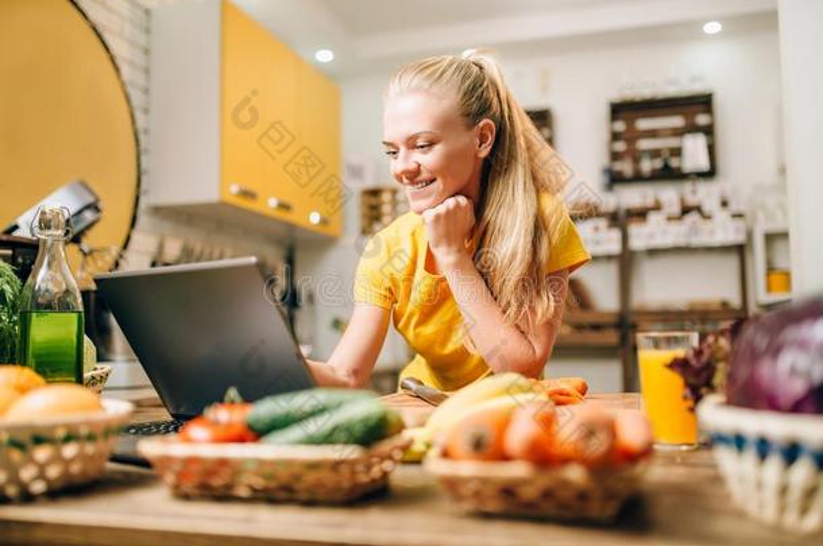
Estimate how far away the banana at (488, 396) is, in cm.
79.7
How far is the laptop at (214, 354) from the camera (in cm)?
90.3
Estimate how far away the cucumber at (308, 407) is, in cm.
67.2
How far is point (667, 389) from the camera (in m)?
0.922
